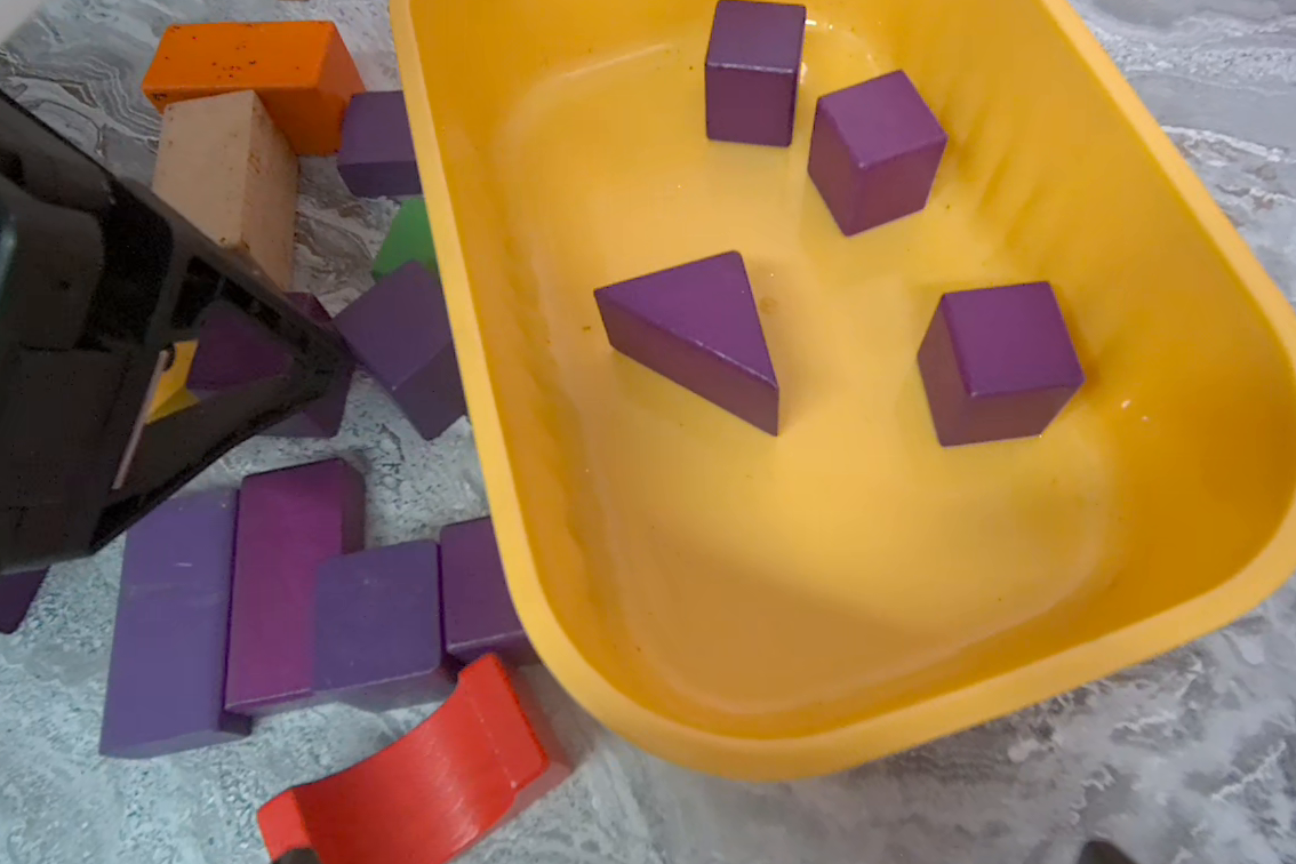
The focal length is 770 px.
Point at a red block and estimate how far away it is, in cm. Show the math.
Location: (399, 815)
Endpoints: (381, 750), (454, 858)
Span in the image = √((454 - 381)² + (858 - 750)²) = 130 px
Physical span ≈ 2.9 cm
Distance from the camera = focal length · physical span / span in the image = 770 · 2.9 / 130 = 17.2 cm
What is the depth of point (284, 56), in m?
0.254
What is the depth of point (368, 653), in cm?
17.4
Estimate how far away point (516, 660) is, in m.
0.191
